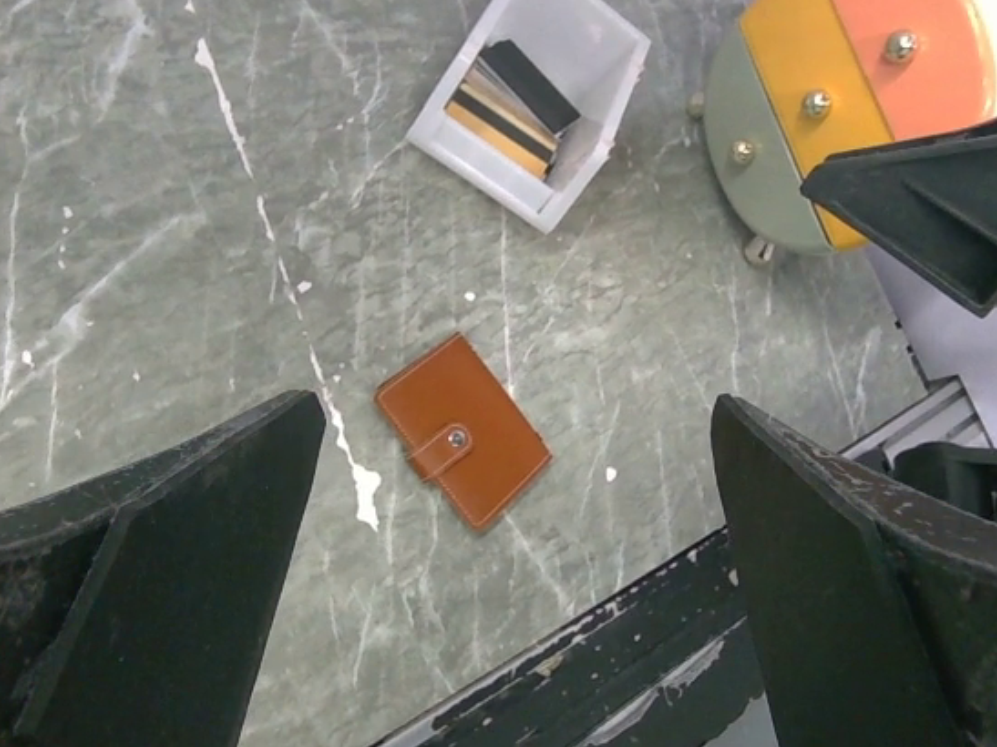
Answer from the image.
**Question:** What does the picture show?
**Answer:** A gripper's dark fingers are over a grey-green marbled surface with a snap-closed leather-look case, a white open container holding flat items, and a rounded multicoloured object with metal studs.

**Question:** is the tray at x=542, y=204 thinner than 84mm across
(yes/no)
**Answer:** No.

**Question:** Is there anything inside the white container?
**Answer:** Yes, it holds several flat, thin items.

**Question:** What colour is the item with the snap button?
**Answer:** Brown.

